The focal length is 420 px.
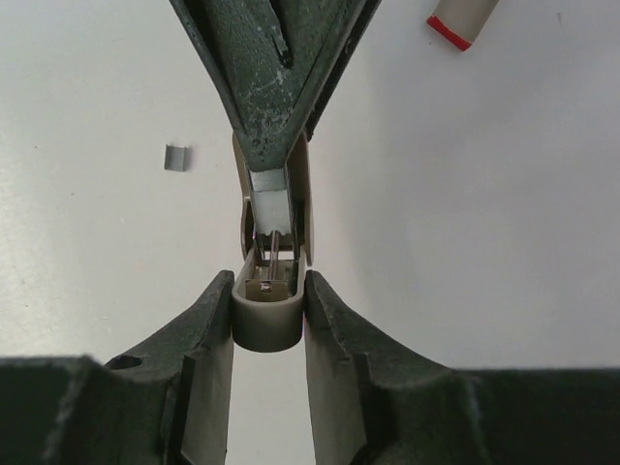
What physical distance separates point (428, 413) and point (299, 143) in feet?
0.381

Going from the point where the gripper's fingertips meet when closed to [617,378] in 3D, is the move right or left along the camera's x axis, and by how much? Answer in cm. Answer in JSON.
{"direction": "right", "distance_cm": 3.9}

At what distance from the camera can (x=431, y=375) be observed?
2.53 inches

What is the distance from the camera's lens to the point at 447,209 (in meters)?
0.321

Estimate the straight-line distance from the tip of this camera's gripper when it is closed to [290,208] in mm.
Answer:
27

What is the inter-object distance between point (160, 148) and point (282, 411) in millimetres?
199

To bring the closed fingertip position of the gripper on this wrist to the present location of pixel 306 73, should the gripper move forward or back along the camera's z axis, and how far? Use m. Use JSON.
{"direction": "back", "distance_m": 0.031}

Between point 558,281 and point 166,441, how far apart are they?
0.358 metres

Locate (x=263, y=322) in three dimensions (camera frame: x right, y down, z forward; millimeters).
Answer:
(-13, 25, 118)

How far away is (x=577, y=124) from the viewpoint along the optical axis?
0.349m

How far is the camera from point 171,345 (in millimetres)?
81

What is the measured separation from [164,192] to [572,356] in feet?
1.103

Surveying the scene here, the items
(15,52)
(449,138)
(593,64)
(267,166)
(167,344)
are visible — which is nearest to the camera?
(167,344)

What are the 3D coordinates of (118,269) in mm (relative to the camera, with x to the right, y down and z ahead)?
(-127, 25, 265)

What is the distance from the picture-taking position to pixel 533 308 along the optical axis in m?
0.336

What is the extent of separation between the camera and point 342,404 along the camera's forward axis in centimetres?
6.8

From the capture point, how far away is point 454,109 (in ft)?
1.062

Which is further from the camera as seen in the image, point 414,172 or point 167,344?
point 414,172

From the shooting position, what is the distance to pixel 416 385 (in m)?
0.043

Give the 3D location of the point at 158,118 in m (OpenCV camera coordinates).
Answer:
(-0.102, -0.077, 0.273)

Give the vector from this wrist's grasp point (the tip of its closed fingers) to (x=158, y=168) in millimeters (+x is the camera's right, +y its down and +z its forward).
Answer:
(-88, -61, 123)

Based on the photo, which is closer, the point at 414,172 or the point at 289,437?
the point at 289,437

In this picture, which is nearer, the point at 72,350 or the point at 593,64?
the point at 72,350

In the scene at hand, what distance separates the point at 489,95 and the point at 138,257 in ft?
0.940

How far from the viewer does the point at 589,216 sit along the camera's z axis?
1.148ft

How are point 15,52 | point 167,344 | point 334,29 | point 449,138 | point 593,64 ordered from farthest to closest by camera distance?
point 593,64 > point 449,138 > point 15,52 > point 334,29 > point 167,344

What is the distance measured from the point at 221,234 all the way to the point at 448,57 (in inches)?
8.52
